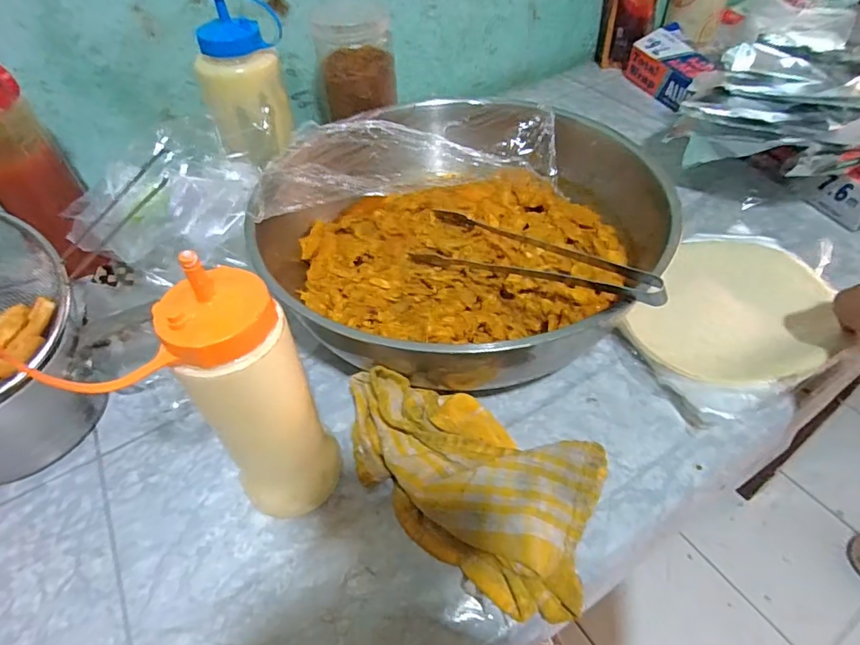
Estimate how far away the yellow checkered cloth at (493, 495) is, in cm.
36.4
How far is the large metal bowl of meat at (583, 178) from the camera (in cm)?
50.1
